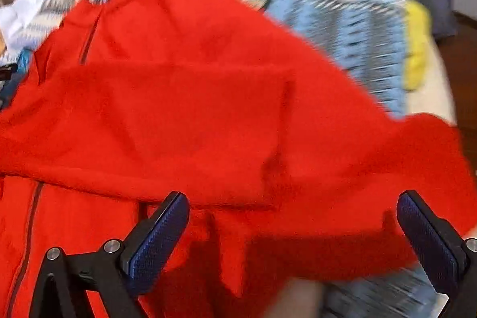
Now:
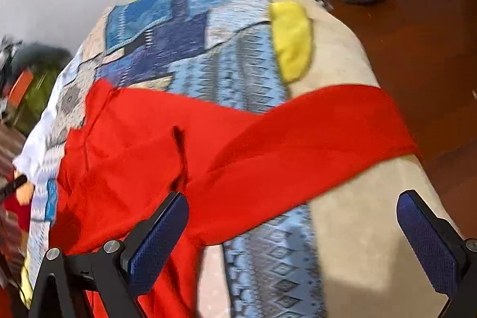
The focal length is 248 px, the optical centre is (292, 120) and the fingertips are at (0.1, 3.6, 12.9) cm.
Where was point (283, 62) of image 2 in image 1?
[410, 67]
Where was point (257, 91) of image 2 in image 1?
[379, 80]
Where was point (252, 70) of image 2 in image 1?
[380, 54]
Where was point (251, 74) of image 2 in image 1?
[378, 58]
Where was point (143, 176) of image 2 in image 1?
[187, 116]
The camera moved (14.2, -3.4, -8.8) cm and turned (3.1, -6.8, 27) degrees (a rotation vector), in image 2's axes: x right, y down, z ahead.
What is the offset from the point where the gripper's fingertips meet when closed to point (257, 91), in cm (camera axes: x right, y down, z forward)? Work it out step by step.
Same point in image 1: (379, 80)
Lens distortion: small
Without the rotation = (379, 80) rotated by (-3.1, 6.8, -27) degrees = (385, 49)
Parallax in x = 385 - 257 = 128 px
Pixels from centre = 385 - 292 = 93 px
Depth = (focal length × move right - pixels from centre × move ahead) / parallax = (248 × 14.2 - 93 × (-8.8)) / 128 = (3521.6 - (-818.4)) / 128 = 4340 / 128 = 33.9 cm
Right of the camera = (x - centre x) × depth / focal length = (257 - 292) × 33.9 / 248 = -4.8 cm
Down from the camera = (y - centre y) × depth / focal length = (91 - 120) × 33.9 / 248 = -4.0 cm
From the fingertips = (right, down, depth) - fingertips = (-4.8, -4.0, 33.9) - (0.1, 3.6, 12.9) = (-4.9, -7.6, 21.0) cm
If I closed now, would that point be between the fingertips? no
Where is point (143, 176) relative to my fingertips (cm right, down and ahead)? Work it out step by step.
Same point in image 1: (187, 116)
Lens distortion: too large to triangulate
Depth by eye ≈ 26.9 cm
Right of the camera ≈ -19.0 cm
Down from the camera ≈ 7.2 cm
From the fingertips = (right, down, depth) - fingertips = (-19.0, 7.2, 26.9) - (0.1, 3.6, 12.9) = (-19.1, 3.6, 14.0) cm
If I closed now, would that point be between the fingertips? no
